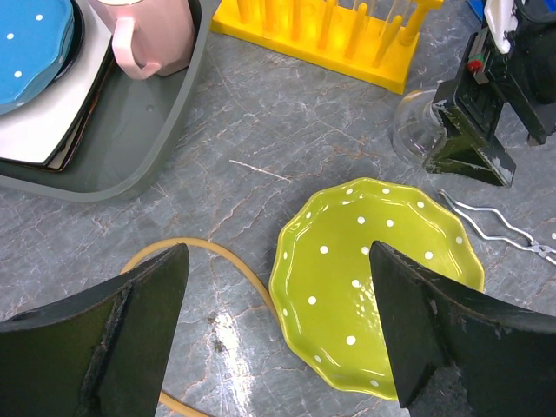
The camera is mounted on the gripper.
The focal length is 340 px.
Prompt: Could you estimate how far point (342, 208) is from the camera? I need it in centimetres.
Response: About 33.6 centimetres from the camera.

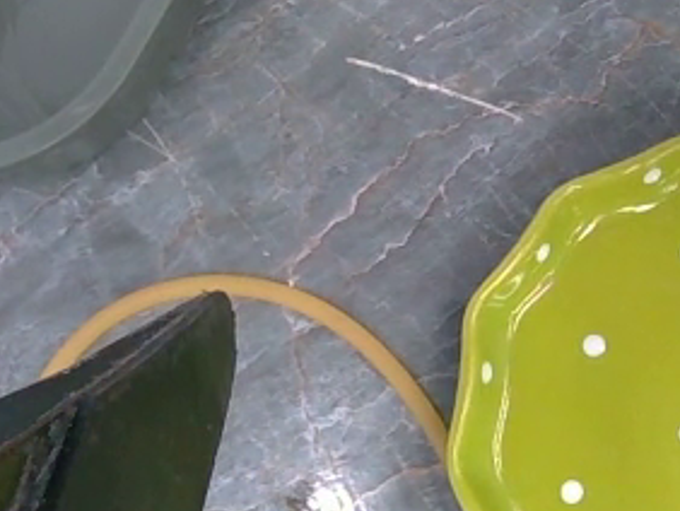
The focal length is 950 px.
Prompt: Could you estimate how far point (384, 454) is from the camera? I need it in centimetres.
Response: About 32.9 centimetres from the camera.

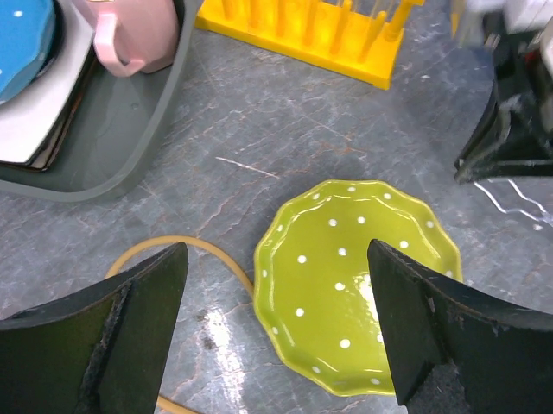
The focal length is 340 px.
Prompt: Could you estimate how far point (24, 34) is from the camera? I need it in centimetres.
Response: About 31.5 centimetres from the camera.

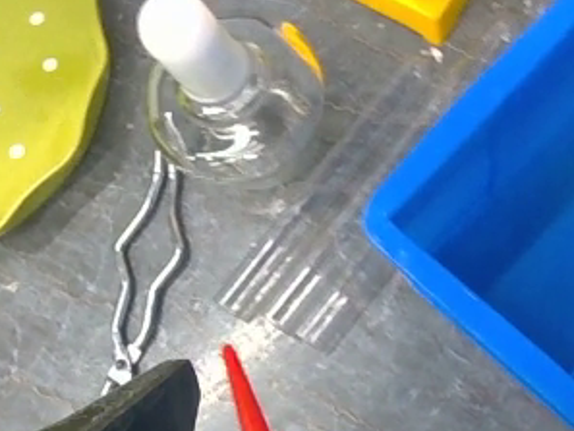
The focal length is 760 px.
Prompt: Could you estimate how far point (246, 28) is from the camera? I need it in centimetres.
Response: About 33.8 centimetres from the camera.

